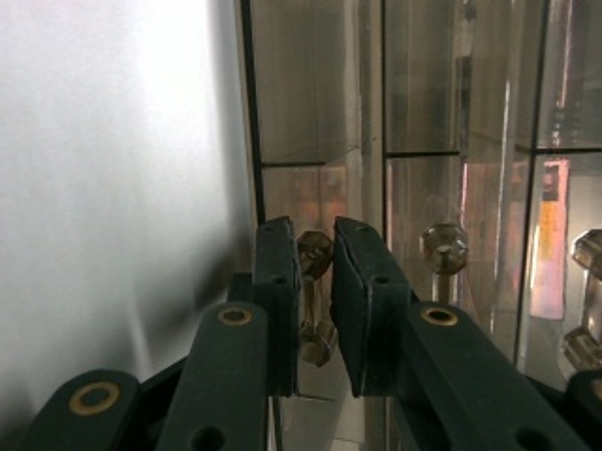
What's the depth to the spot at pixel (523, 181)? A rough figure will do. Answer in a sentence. The spot at pixel (523, 181) is at a depth of 10 cm.
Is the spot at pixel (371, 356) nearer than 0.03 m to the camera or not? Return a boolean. False
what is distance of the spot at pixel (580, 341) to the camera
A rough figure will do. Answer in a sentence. The camera sees the spot at pixel (580, 341) at a depth of 9 cm.
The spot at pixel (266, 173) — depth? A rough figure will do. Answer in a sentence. From the lens, the spot at pixel (266, 173) is about 10 cm away.
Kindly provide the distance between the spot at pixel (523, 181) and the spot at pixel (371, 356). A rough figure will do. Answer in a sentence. The distance separating the spot at pixel (523, 181) and the spot at pixel (371, 356) is roughly 6 cm.
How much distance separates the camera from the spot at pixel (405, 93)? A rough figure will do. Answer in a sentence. The spot at pixel (405, 93) has a depth from the camera of 10 cm.
